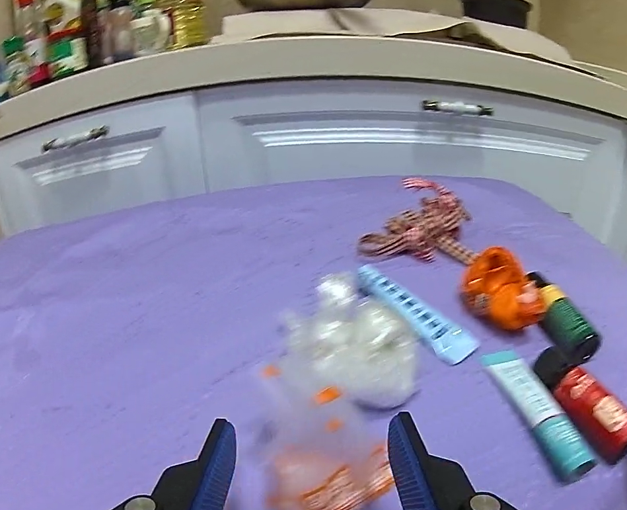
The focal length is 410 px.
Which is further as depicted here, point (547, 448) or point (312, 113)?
point (312, 113)

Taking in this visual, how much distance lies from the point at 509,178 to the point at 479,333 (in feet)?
1.752

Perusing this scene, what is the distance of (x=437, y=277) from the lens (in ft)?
0.921

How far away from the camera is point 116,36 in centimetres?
57.5

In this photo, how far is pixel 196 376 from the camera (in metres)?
0.201

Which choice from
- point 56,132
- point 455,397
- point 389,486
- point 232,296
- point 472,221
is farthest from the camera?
point 56,132

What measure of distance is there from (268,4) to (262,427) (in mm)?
777

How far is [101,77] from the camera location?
1.662ft

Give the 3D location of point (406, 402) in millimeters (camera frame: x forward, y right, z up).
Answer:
(183, 46, -70)

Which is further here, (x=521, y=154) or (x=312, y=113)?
(x=521, y=154)

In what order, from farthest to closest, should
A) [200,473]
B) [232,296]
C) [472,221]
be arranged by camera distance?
[472,221]
[232,296]
[200,473]

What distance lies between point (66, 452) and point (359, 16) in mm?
731

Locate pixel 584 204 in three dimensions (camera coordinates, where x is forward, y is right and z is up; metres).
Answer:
(0.691, 0.546, 0.127)

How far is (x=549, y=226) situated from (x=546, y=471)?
0.291 m

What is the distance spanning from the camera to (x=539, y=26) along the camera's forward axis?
99.1 centimetres

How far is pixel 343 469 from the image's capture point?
0.431 ft

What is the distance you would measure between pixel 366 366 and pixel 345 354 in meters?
0.011

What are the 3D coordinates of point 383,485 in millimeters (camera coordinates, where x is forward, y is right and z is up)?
(141, 29, -91)

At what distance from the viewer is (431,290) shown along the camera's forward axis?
268 millimetres

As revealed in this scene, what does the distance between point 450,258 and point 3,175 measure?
2.342 ft

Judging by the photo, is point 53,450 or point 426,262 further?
point 426,262

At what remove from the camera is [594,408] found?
0.149m

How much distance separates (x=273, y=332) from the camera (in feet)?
0.760
